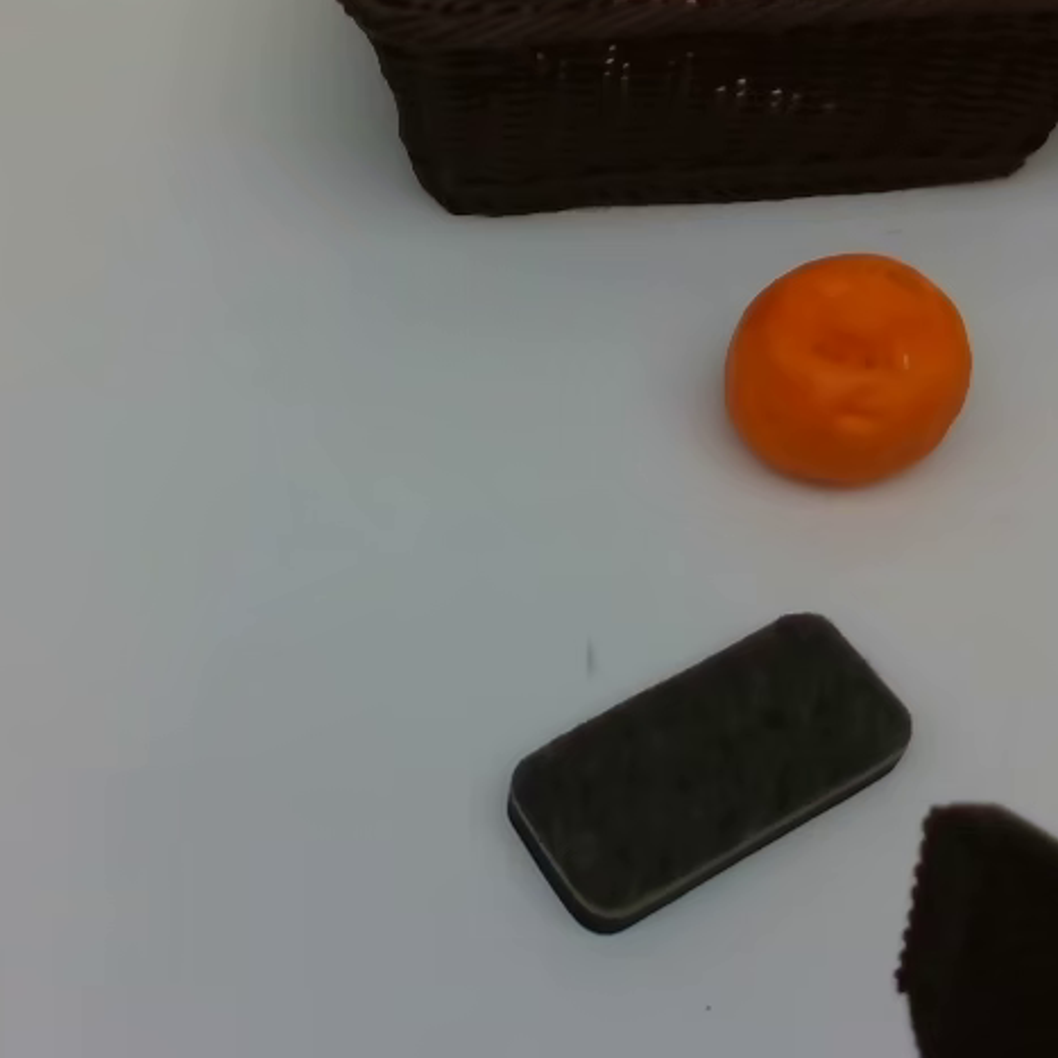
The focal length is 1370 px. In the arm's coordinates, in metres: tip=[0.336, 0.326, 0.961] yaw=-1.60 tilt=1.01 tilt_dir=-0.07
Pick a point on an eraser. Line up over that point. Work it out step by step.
Eraser: at (712, 769)
Where the gripper would land: below the picture
Offset right in the picture ≈ 0.095 m
Offset up in the picture ≈ 0.114 m
Picture right, in the arm's axes = (cos(yaw), sin(yaw)) = (cos(-1.60), sin(-1.60)) = (-0.029, -1.000)
Picture up, in the arm's axes = (-sin(yaw), cos(yaw)) = (1.000, -0.029)
Move = offset right · picture right + offset up · picture up = 0.095 · (-0.029, -1.000) + 0.114 · (1.000, -0.029) = (0.111, -0.098) m
Goal = tip + move = (0.336, 0.326) + (0.111, -0.098) = (0.447, 0.228) m
Length of the move = √(0.111² + (-0.098)²) = 0.148 m
Lined up before the move (within 0.02 m)? 0.148 ≥ 0.02, so no
